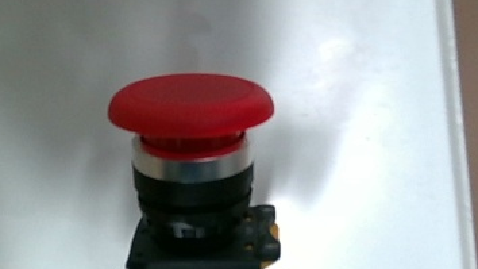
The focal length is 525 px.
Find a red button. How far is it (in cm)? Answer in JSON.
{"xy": [193, 115], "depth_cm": 12.0}
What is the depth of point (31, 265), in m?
0.21
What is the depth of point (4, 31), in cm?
19.9
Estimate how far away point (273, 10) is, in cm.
20.3
